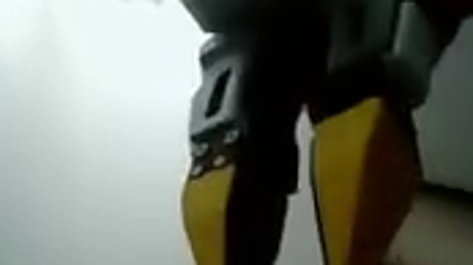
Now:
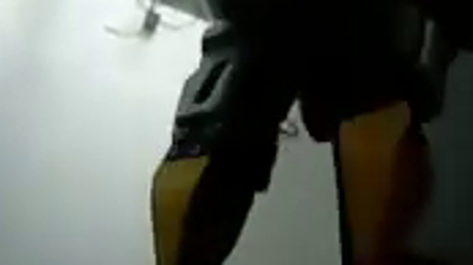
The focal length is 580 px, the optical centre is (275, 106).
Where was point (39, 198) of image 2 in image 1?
[61, 171]
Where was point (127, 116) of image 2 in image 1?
[143, 80]
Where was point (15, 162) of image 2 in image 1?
[33, 140]
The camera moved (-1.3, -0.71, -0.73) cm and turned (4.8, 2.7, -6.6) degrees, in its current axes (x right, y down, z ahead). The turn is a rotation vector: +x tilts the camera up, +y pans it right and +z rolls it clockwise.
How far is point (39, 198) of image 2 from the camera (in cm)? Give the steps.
Match in image 1: (61, 171)
Lens distortion: too large to triangulate
Estimated depth ≈ 51.4 cm
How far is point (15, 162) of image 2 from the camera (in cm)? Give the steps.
Match in image 1: (33, 140)
Lens distortion: too large to triangulate
Estimated depth ≈ 55.7 cm
